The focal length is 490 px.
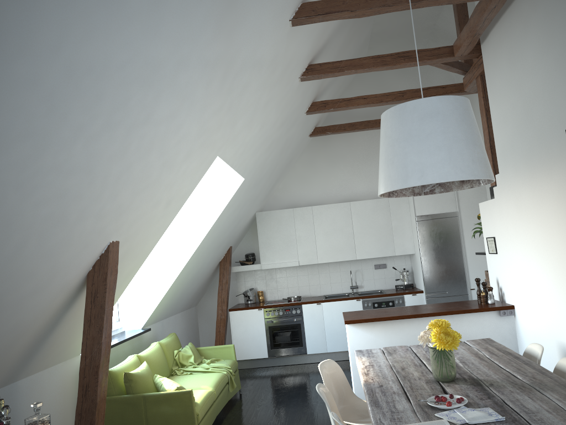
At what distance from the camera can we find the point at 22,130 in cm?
199

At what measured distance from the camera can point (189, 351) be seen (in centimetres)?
581

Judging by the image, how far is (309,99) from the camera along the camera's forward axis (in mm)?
6313

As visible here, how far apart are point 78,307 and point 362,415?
89.2 inches

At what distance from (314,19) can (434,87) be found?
9.83ft

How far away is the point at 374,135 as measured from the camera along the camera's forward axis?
8191mm

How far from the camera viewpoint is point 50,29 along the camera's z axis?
5.89 ft

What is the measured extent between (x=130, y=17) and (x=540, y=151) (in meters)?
3.27

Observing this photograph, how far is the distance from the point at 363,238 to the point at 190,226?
2.96 metres

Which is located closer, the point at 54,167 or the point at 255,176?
the point at 54,167

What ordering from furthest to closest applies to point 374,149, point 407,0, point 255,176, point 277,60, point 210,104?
point 374,149 → point 255,176 → point 277,60 → point 407,0 → point 210,104

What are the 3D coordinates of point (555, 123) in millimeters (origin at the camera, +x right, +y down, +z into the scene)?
(2012, -656, 3622)

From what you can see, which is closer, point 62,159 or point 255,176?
point 62,159

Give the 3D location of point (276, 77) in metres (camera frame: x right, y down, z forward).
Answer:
(-0.06, -1.24, 4.52)

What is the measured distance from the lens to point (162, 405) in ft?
13.5

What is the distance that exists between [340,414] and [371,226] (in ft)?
14.1

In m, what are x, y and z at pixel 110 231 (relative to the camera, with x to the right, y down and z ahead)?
(-1.18, 0.13, 3.35)

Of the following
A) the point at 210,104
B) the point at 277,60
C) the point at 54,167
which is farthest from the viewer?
the point at 277,60

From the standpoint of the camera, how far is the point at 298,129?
6830 millimetres

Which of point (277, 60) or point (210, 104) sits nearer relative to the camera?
point (210, 104)

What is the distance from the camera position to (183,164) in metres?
3.79

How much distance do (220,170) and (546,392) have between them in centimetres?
352

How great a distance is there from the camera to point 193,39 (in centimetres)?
276
